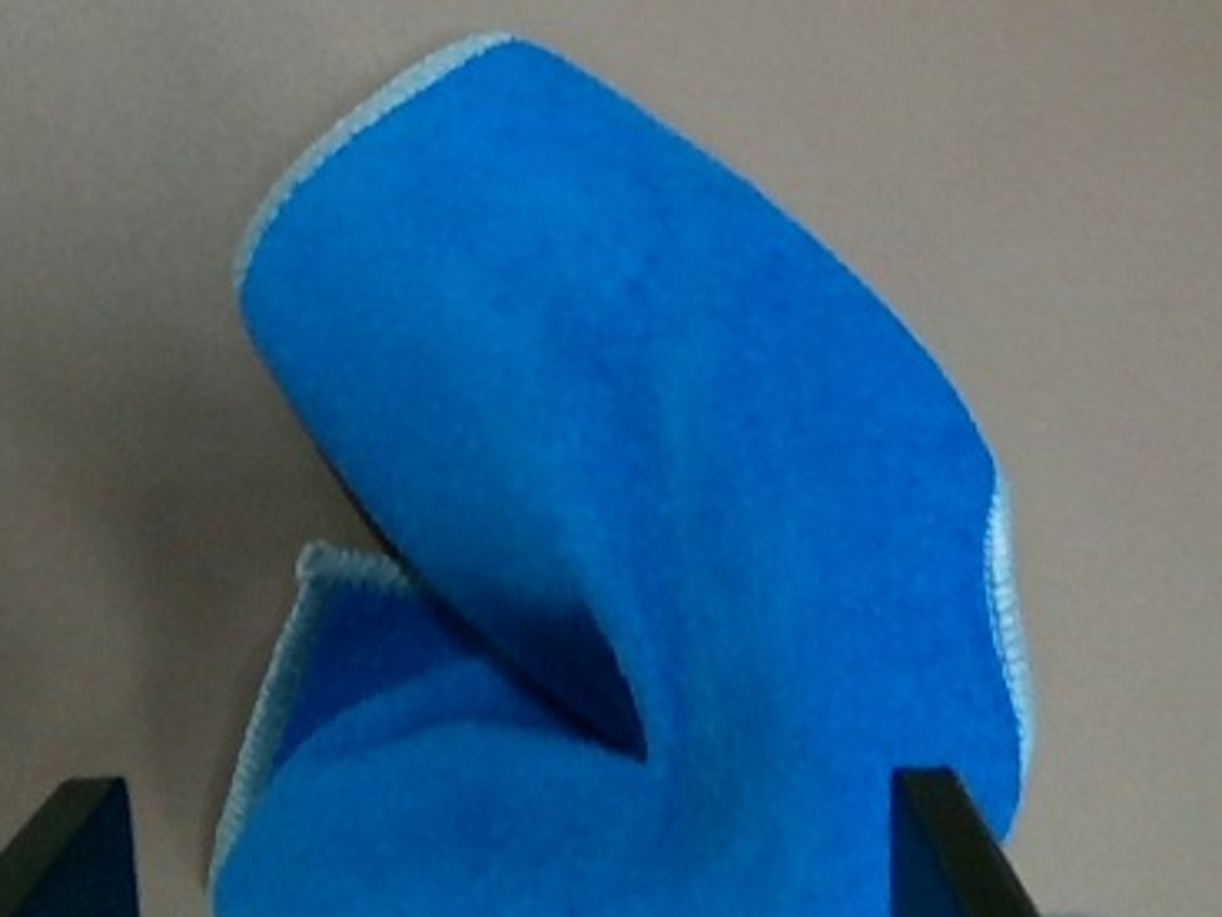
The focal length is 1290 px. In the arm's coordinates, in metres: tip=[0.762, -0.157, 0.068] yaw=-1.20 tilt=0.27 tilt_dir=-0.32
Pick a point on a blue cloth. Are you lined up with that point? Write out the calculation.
Blue cloth: at (552, 838)
Going straight down, the gripper lands at: (492, 732)
Offset right in the picture ≈ 0.009 m
Offset up in the picture ≈ -0.015 m
Picture right, in the arm's axes = (cos(yaw), sin(yaw)) = (cos(-1.20), sin(-1.20)) = (0.362, -0.932)
Picture up, in the arm's axes = (-sin(yaw), cos(yaw)) = (0.932, 0.362)
Move = offset right · picture right + offset up · picture up = 0.009 · (0.362, -0.932) + (-0.015) · (0.932, 0.362) = (-0.011, -0.014) m
Target = tip + move = (0.762, -0.157) + (-0.011, -0.014) = (0.751, -0.171) m
Distance to move = √((-0.011)² + (-0.014)²) = 0.018 m
Lined up (within 0.02 m)? 0.018 < 0.02, so yes
